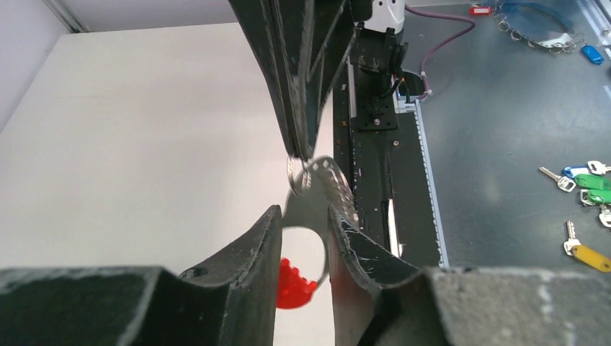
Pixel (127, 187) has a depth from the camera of fifty-six centimetres.
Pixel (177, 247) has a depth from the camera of fifty centimetres.
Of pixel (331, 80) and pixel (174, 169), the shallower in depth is pixel (331, 80).
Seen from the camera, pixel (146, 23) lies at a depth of eighty-three centimetres.
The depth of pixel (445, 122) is fifty-six centimetres.
